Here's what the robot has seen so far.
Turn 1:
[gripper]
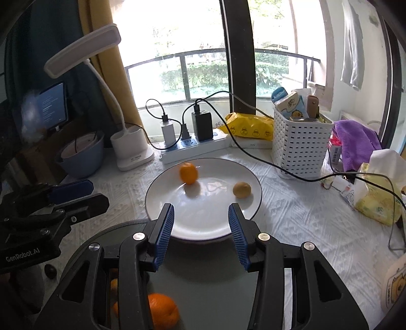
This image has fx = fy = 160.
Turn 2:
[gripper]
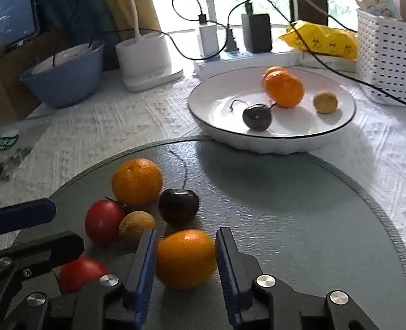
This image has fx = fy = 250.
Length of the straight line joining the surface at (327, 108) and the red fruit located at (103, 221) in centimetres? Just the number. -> 24
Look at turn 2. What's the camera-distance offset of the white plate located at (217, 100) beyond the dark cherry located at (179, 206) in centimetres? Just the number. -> 12
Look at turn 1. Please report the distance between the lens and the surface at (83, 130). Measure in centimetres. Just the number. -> 43
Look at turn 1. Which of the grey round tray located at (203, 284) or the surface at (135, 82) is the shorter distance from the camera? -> grey round tray located at (203, 284)
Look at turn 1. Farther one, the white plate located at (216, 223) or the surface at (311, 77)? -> surface at (311, 77)
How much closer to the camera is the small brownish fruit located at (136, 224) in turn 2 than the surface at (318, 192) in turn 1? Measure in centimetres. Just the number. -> 7
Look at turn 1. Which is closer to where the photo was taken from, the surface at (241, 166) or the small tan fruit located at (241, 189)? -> small tan fruit located at (241, 189)
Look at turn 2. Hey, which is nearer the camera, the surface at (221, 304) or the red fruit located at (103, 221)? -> surface at (221, 304)
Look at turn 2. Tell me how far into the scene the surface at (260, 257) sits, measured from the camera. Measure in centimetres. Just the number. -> 14
